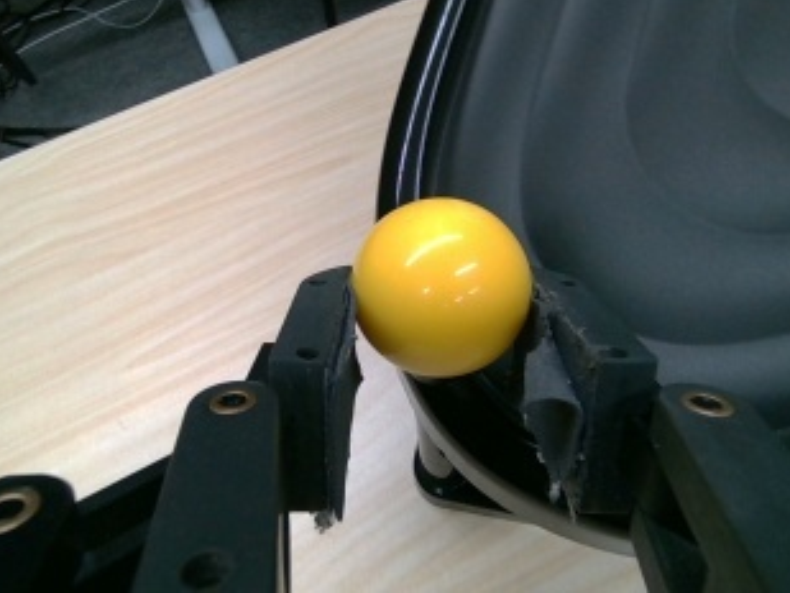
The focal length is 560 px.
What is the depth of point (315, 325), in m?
0.086
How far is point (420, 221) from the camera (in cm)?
9.3
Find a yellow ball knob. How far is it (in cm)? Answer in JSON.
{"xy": [441, 267], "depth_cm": 8.9}
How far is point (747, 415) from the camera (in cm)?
6.8
